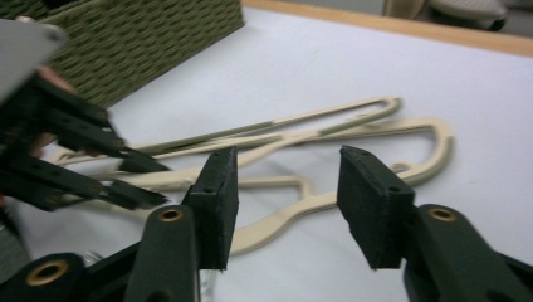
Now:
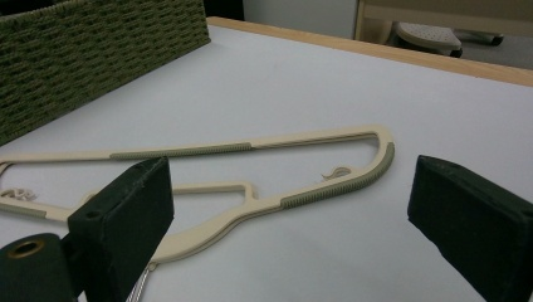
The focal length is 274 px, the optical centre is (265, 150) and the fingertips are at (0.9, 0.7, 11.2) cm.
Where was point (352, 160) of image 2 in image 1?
[407, 155]
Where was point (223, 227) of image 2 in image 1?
[284, 222]
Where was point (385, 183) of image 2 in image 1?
[444, 180]
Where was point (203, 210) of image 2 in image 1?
[261, 205]
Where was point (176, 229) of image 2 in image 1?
[241, 223]
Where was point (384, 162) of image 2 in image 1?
[443, 159]
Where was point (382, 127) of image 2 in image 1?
[441, 120]
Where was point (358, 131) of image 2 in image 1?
[414, 124]
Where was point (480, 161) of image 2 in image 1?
out of view
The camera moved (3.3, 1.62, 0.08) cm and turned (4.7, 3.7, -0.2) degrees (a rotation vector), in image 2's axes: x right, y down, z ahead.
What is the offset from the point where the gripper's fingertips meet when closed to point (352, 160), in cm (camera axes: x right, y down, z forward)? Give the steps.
Match in image 1: (407, 155)
Lens distortion: small
With the camera's turn undone = (407, 155) rotated by (-4.7, -3.7, 0.2) degrees = (386, 178)
Disparity in x = 386 − 352 = 34 px
Pixels from centre = 386 − 265 = 121 px
Depth = (focal length × move right − pixels from centre × move ahead) / disparity = (274 × 3.3 − 121 × 0.08) / 34 = (904.2 − 9.68) / 34 = 894.52 / 34 = 26.3 cm
Right of the camera = (x − centre x) × depth / focal length = (352 − 265) × 26.3 / 274 = 8.4 cm
Down from the camera = (y − centre y) × depth / focal length = (160 − 150) × 26.3 / 274 = 1.0 cm
Offset = (right, down, depth) − fingertips = (8.4, 1.0, 26.3) − (0.9, 0.7, 11.2) = (7.5, 0.3, 15.1) cm
Would closing now pinch that exact spot? no
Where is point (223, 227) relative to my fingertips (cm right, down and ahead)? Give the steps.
Match in image 1: (284, 222)
Lens distortion: small
With the camera's turn undone = (284, 222) rotated by (-4.7, -3.7, 0.2) degrees = (266, 246)
Disparity in x = 266 − 223 = 43 px
Pixels from centre = 266 − 265 = 1 px
Depth = (focal length × move right − pixels from centre × move ahead) / disparity = (274 × 3.3 − 1 × 0.08) / 43 = (904.2 − 0.08) / 43 = 904.12 / 43 = 21.0 cm
Right of the camera = (x − centre x) × depth / focal length = (223 − 265) × 21.0 / 274 = -3.2 cm
Down from the camera = (y − centre y) × depth / focal length = (227 − 150) × 21.0 / 274 = 5.9 cm
Offset = (right, down, depth) − fingertips = (-3.2, 5.9, 21.0) − (0.9, 0.7, 11.2) = (-4.1, 5.2, 9.8) cm
Would closing now pinch that exact spot? no
